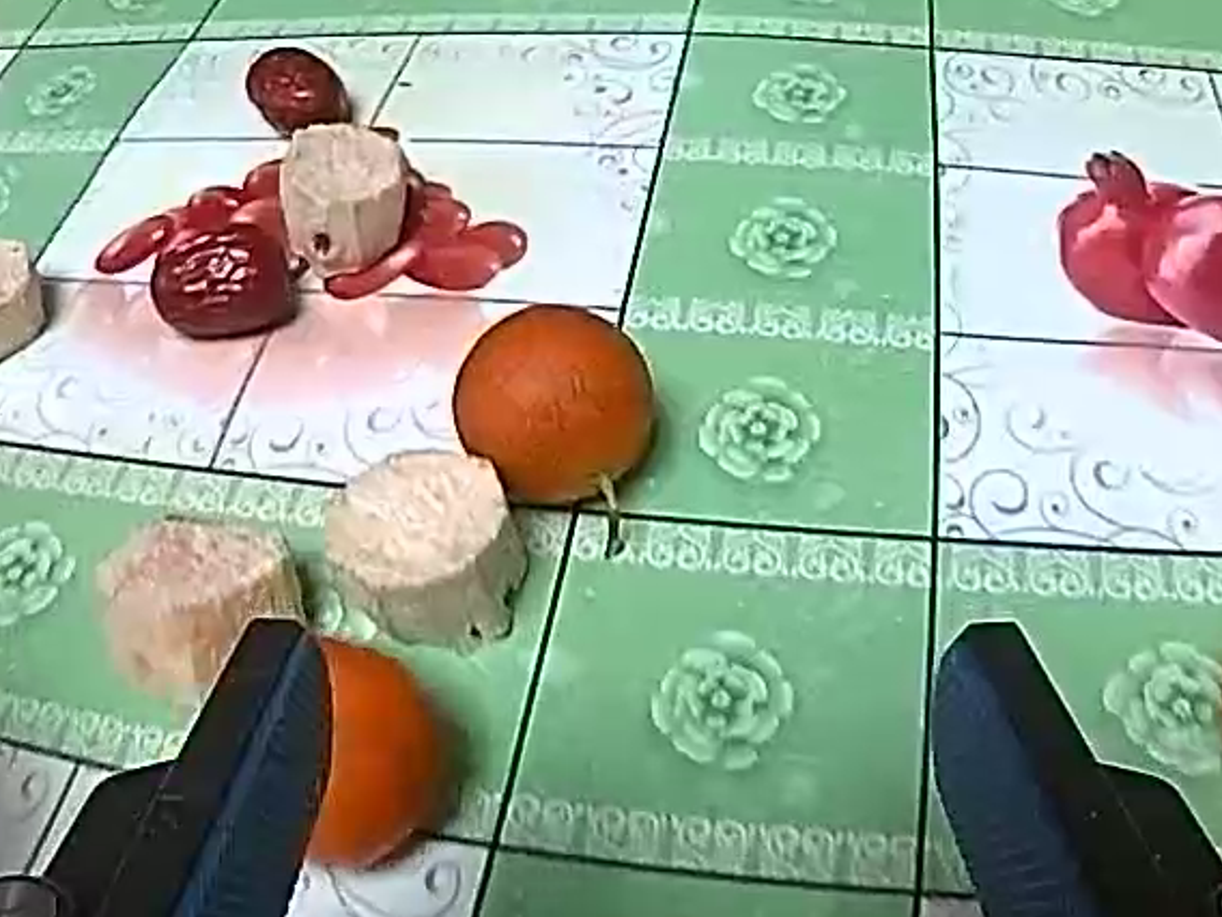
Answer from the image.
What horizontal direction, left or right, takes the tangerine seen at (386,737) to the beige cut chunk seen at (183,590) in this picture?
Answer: left
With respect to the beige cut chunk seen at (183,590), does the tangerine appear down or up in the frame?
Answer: down
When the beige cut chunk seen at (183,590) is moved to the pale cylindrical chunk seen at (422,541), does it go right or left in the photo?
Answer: right
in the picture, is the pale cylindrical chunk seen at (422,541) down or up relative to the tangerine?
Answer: up
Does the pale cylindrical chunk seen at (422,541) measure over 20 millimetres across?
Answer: yes
